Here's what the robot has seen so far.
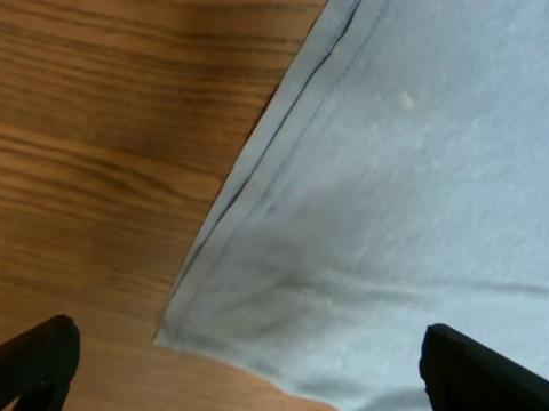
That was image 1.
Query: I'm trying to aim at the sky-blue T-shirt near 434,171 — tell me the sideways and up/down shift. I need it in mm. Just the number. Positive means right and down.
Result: 77, -17
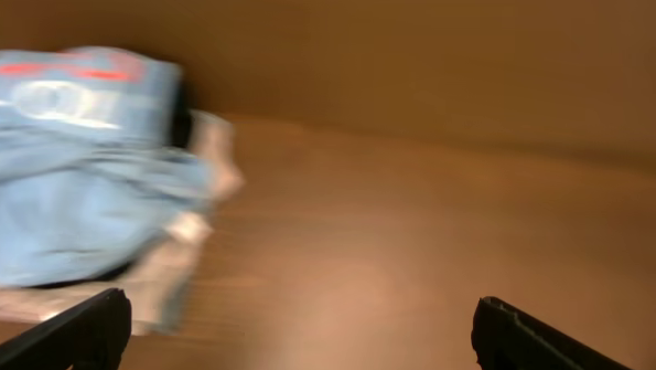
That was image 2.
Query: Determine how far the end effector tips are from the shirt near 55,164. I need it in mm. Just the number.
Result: 384
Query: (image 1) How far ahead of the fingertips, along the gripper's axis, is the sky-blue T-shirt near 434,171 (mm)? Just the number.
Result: 75
